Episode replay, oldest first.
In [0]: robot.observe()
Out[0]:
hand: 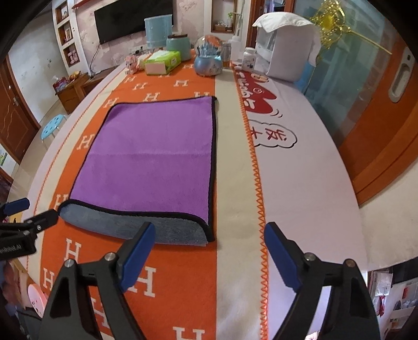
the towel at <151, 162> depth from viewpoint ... 0.277 m
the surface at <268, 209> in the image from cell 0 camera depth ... 0.242 m
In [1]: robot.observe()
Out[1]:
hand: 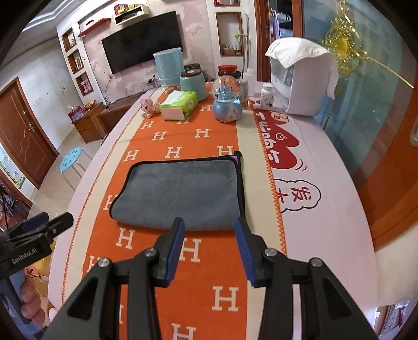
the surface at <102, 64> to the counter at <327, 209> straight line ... 2.852 m
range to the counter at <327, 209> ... 0.289 m
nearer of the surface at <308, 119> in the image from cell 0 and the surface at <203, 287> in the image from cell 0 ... The surface at <203, 287> in the image from cell 0
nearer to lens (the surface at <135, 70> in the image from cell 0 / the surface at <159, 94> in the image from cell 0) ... The surface at <159, 94> in the image from cell 0
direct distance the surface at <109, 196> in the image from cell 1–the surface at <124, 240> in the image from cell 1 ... 0.147 m
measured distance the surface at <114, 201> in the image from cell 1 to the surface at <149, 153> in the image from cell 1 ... 0.194 m
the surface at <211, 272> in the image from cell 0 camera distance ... 0.193 m
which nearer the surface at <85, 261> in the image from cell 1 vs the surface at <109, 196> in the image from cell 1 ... The surface at <85, 261> in the image from cell 1
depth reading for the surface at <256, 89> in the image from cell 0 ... 0.443 m
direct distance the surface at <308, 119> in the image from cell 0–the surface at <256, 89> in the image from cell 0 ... 0.192 m
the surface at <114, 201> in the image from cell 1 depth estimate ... 0.329 m
